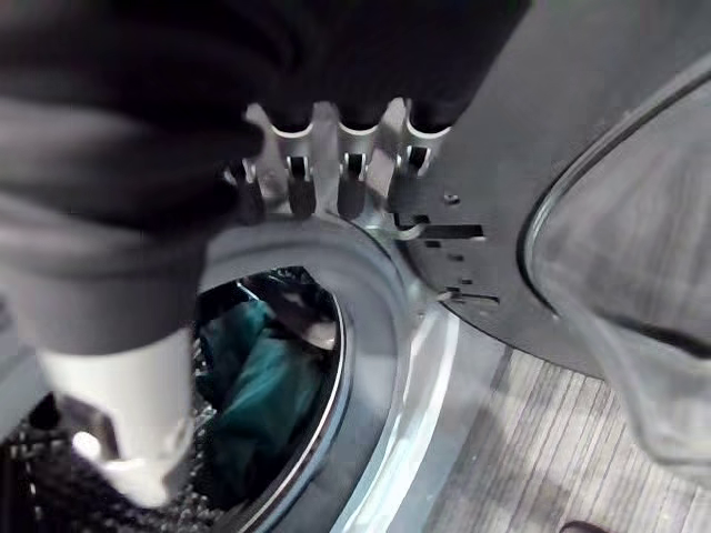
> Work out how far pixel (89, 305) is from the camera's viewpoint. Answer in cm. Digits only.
6
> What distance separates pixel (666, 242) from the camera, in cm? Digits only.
14
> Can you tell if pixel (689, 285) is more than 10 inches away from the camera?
no
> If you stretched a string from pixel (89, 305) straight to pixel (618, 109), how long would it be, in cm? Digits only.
16
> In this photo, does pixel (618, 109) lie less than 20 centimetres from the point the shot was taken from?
yes
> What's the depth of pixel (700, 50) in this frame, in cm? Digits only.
10
